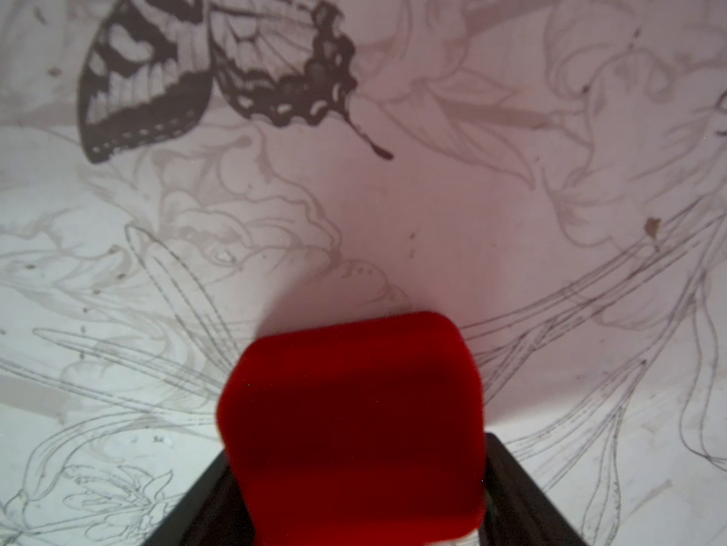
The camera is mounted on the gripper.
Estimate the distance between the camera and pixel (460, 464). Give it in centimeters.
=> 7.8 centimeters.
How far away from the viewer does pixel (277, 380) sit, in centimeters?
=> 7.6 centimeters.
Who is nearer to the camera, pixel (332, 490) or pixel (0, 411)?
=> Pixel (332, 490).
